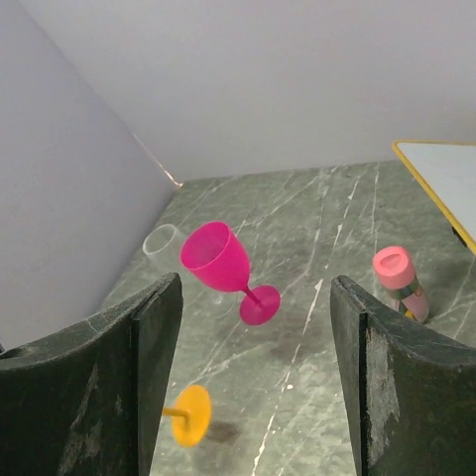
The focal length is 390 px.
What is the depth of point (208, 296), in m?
0.714
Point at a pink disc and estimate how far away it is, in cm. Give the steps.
Location: (256, 314)
Edge pixels: (244, 321), (276, 289)
Apparent span = sqrt((276 - 244)^2 + (321 - 289)^2) = 45 px
Actual span ≈ 7.4 cm
Depth = focal length * actual span / apparent span = 390 * 7.4 / 45 = 64.1 cm
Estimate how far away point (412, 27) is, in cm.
53.0
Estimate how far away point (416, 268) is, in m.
0.557
